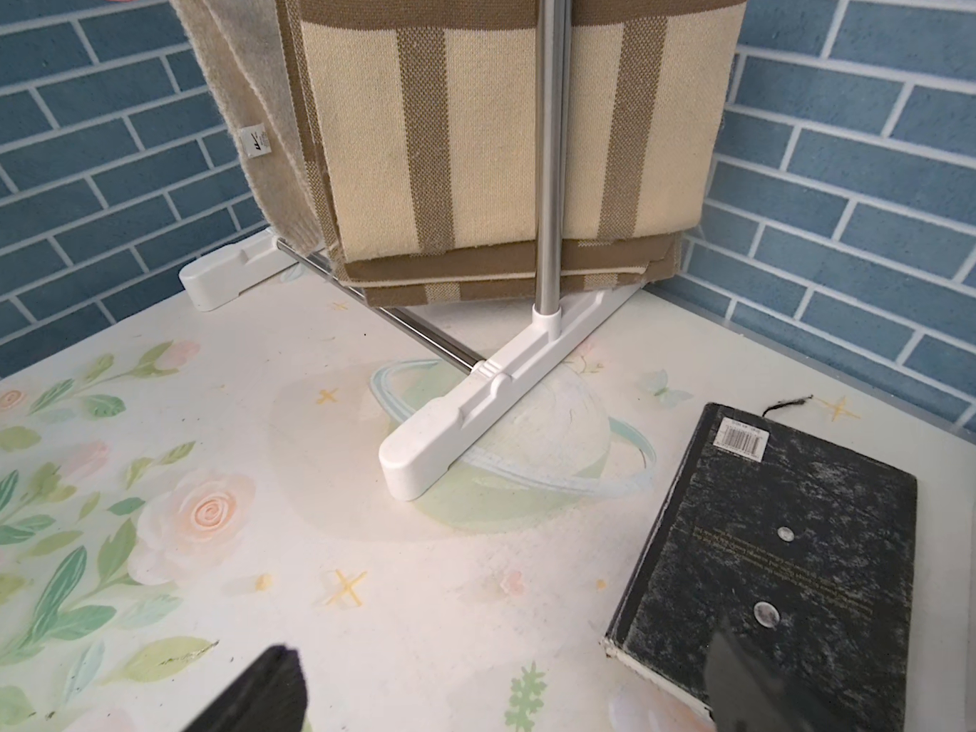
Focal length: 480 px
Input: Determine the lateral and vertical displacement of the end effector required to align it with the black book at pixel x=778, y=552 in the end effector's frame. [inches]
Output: 7.4 right and 5.8 down
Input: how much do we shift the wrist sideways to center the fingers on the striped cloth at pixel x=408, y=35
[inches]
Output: 2.0 left
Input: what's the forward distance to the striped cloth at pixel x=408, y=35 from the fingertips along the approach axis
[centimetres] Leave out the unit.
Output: 26.8
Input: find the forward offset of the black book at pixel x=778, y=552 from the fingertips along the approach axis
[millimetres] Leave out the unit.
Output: 179
